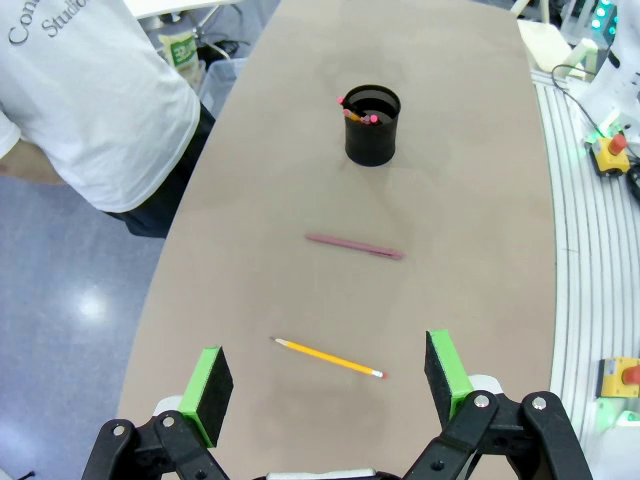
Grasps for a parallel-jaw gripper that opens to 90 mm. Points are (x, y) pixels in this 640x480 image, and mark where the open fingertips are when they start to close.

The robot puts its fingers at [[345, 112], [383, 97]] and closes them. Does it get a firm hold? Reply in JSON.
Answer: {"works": false, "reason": "finger_hits_object"}

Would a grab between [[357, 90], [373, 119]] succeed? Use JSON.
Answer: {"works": true}

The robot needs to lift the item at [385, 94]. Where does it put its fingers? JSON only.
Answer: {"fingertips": [[340, 122], [403, 121]]}

